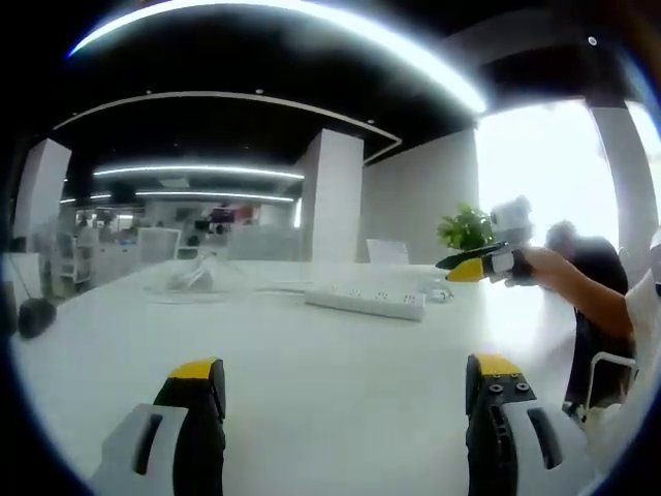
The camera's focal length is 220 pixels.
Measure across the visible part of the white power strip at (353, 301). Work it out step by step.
Actual span ≈ 19.6 cm
Edges: (305, 297), (424, 307)
Span in the image = √((424 - 305)² + (307 - 297)²) = 119 px
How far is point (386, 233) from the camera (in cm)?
314.8
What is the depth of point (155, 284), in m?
0.339
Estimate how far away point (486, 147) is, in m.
1.867
